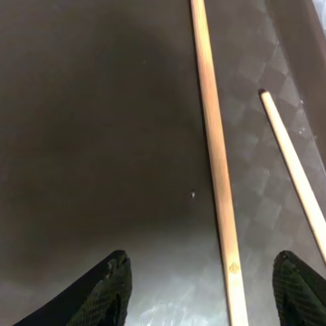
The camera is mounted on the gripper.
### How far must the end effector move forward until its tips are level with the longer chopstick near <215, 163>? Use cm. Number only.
5.2

